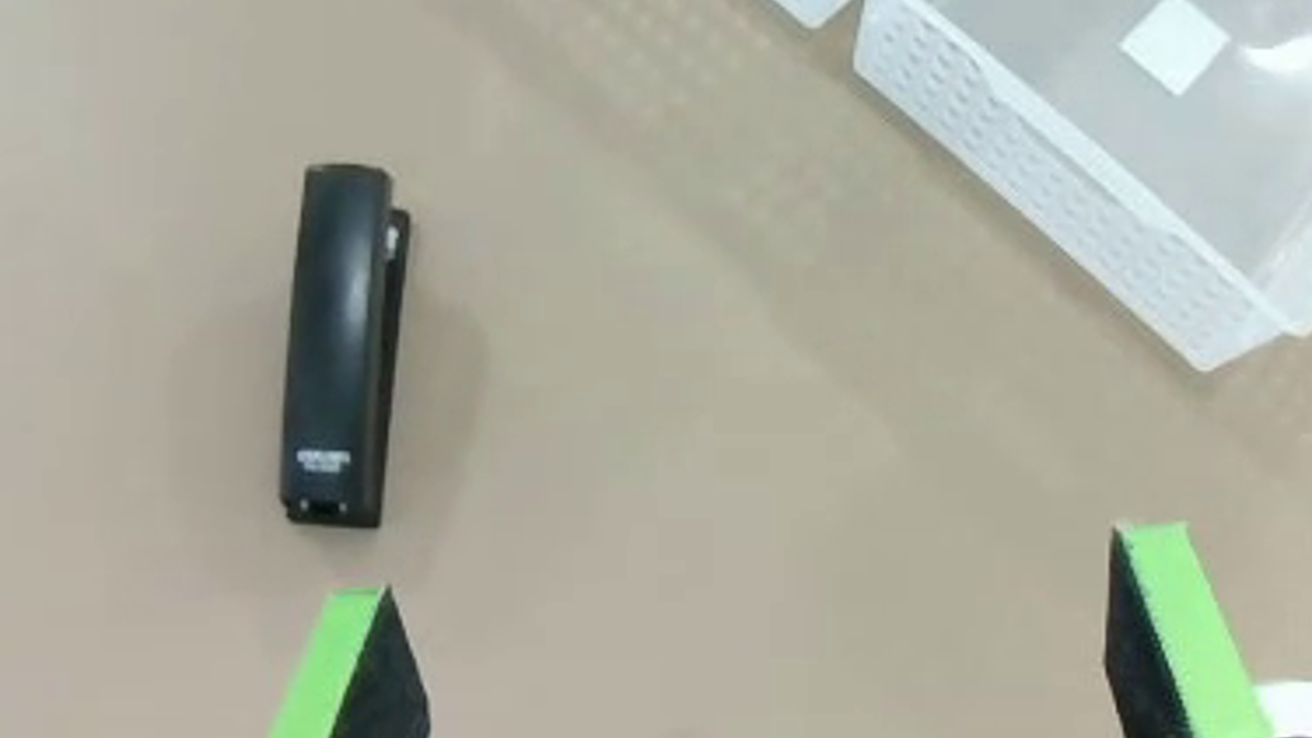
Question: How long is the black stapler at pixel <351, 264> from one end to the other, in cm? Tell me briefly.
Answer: About 11.9 cm.

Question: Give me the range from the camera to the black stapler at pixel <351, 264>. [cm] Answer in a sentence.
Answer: I'd say 40.3 cm.

